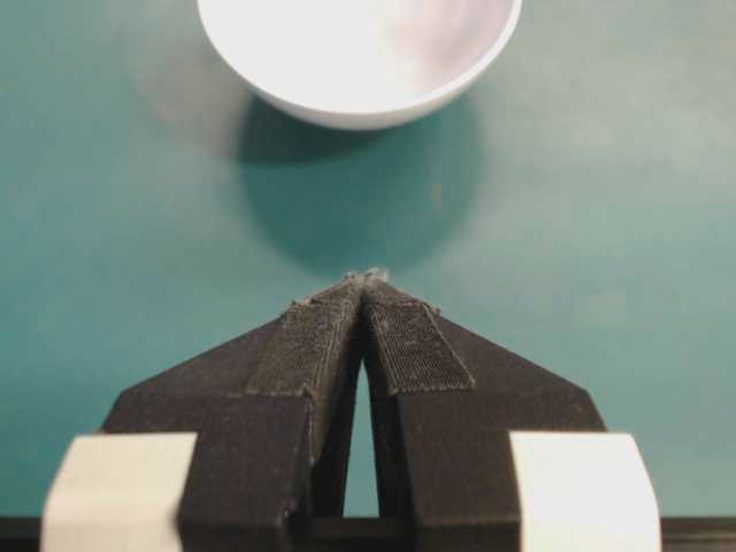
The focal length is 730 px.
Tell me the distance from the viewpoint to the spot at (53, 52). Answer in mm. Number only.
376
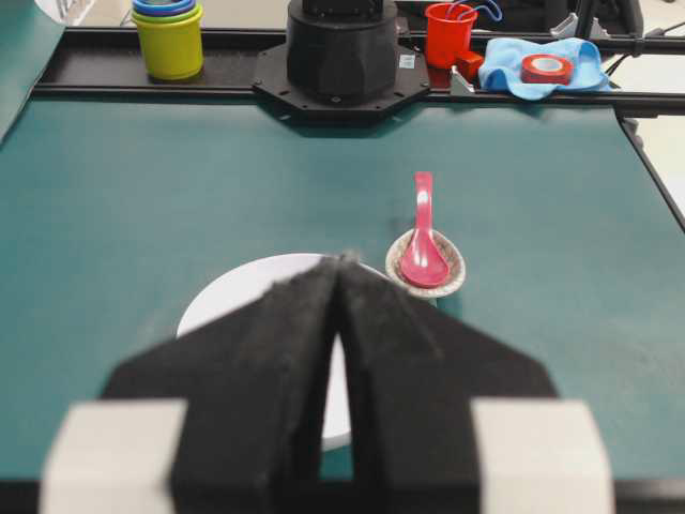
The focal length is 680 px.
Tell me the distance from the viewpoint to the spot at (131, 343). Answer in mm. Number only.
499
